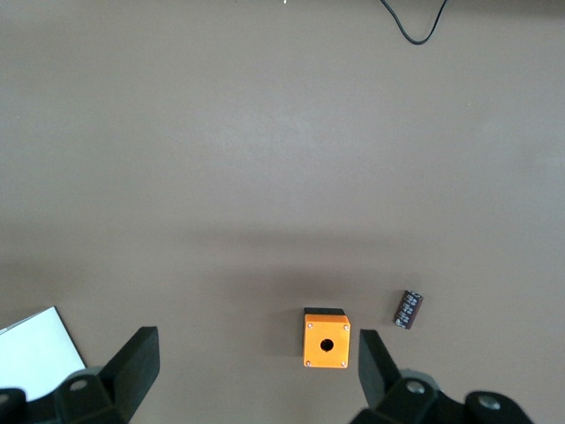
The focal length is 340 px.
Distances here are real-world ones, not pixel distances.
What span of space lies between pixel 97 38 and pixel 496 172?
2.338ft

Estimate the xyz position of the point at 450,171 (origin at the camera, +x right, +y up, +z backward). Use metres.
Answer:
(0.286, 0.072, -0.586)

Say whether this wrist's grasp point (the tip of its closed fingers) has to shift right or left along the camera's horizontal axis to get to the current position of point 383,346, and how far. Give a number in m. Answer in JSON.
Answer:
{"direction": "right", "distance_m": 0.048}

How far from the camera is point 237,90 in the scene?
0.571 meters

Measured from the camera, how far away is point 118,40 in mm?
562

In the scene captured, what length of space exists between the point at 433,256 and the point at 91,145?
62.4 cm

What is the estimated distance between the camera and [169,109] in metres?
0.575

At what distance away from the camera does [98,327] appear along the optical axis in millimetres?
615

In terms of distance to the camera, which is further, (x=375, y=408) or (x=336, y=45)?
(x=336, y=45)

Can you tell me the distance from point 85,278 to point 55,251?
7.1 cm

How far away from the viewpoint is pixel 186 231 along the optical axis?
1.957 ft

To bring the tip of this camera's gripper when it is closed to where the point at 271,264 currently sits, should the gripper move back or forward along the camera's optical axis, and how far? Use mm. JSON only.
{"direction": "forward", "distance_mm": 439}

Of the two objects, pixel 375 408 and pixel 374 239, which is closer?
pixel 375 408

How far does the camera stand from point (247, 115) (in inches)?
22.67

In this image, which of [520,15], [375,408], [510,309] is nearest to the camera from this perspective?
[375,408]

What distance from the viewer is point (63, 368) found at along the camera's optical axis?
1.893 ft

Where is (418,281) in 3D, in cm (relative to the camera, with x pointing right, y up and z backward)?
(23.7, -12.1, -60.6)

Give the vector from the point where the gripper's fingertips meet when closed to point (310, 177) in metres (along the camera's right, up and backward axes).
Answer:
(0.055, 0.120, -0.423)

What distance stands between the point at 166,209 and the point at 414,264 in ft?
1.462

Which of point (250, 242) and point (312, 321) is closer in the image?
point (312, 321)

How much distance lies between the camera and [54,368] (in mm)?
560

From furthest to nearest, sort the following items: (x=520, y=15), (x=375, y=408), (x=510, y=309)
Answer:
1. (x=510, y=309)
2. (x=520, y=15)
3. (x=375, y=408)

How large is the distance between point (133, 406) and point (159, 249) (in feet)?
1.654

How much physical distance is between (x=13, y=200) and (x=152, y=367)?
0.616 meters

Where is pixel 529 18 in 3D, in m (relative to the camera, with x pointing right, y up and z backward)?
(0.403, 0.321, -0.560)

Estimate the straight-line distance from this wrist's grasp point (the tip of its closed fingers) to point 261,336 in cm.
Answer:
48.2

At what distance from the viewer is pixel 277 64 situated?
0.567 metres
